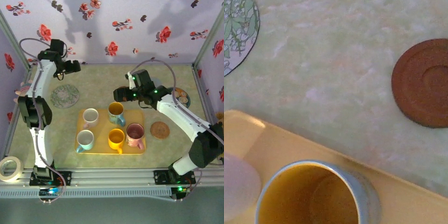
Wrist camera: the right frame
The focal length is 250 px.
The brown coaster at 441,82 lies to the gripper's right.
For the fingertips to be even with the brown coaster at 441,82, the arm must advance 8.3 inches.
